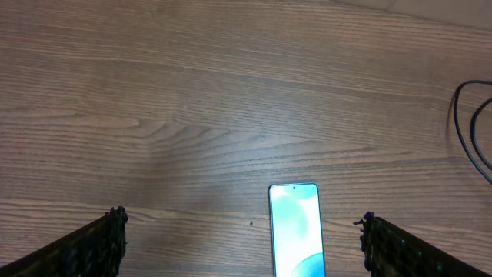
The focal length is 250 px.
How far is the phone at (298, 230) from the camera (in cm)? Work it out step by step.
Real span: about 7.5 cm
Opposite edges: (271, 232), (321, 229)
Apparent span = sqrt((321 - 271)^2 + (232 - 229)^2) = 50 px
Distance from the camera = focal length * real span / apparent span = 250 * 7.5 / 50 = 37.5 cm
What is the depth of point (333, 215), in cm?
38.2
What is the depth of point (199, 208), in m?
0.355
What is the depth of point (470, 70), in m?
0.464
